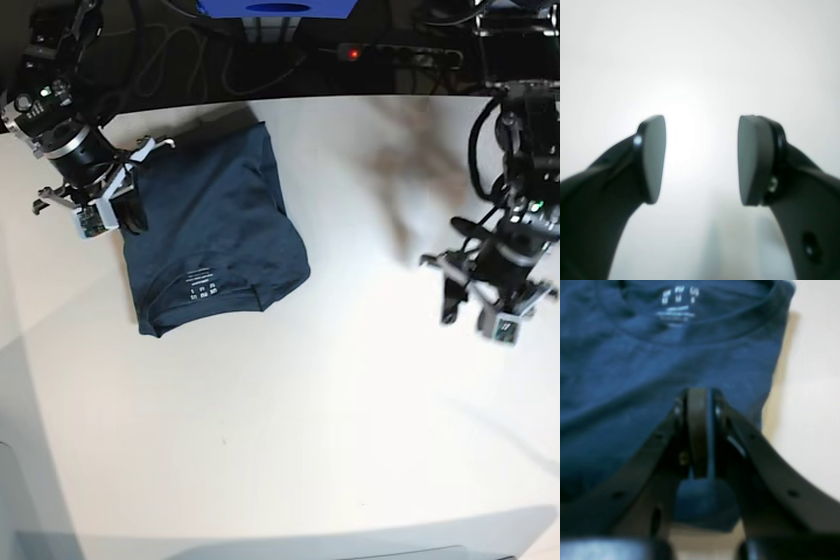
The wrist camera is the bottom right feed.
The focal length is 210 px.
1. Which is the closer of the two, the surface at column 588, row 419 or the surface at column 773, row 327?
surface at column 588, row 419
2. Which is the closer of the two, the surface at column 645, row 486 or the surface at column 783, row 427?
surface at column 645, row 486
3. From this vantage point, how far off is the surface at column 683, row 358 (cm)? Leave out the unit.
17.4
